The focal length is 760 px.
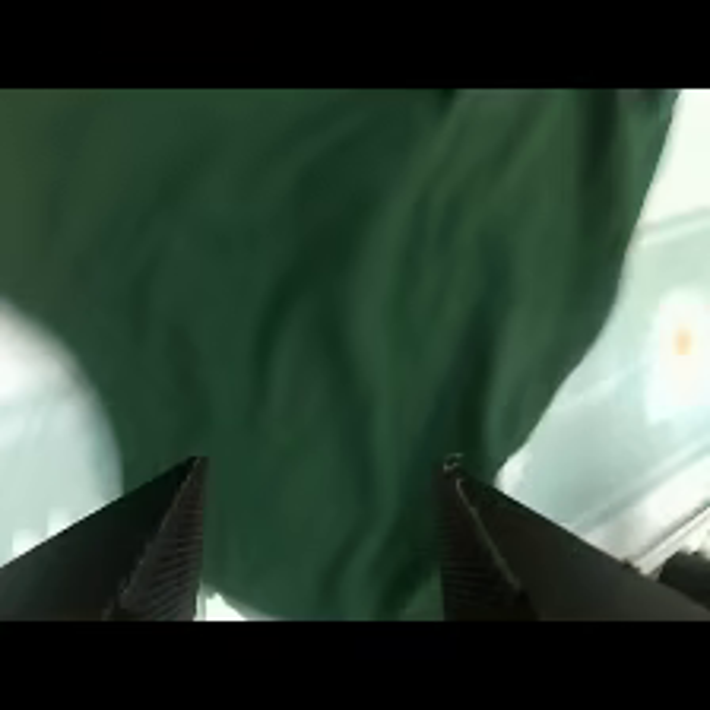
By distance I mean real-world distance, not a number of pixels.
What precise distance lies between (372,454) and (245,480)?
0.302 ft

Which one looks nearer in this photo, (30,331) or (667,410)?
(30,331)

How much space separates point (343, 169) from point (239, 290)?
0.099 m

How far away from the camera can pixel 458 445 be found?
54.5 cm

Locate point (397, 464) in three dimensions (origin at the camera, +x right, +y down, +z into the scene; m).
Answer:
(0.044, 0.065, 0.506)

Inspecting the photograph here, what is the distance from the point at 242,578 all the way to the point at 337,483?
83 millimetres

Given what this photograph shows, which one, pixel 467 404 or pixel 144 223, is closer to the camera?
pixel 144 223

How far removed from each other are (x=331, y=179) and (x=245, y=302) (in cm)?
9.2

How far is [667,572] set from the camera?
2.412 feet

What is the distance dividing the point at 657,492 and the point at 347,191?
1.531 ft

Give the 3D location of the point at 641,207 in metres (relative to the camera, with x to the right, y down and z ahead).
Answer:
(0.275, -0.142, 0.674)

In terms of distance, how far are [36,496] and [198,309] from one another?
126mm

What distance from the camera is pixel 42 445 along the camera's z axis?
37.3 cm

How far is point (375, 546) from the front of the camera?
502 millimetres

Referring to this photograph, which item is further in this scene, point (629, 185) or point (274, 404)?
point (629, 185)

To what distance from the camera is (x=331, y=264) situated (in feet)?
1.498

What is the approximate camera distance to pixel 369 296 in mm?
471

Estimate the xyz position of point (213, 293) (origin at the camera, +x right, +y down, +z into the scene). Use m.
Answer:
(-0.064, -0.041, 0.420)

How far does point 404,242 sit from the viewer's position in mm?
491

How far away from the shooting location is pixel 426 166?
0.495m

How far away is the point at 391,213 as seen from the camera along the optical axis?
1.563ft
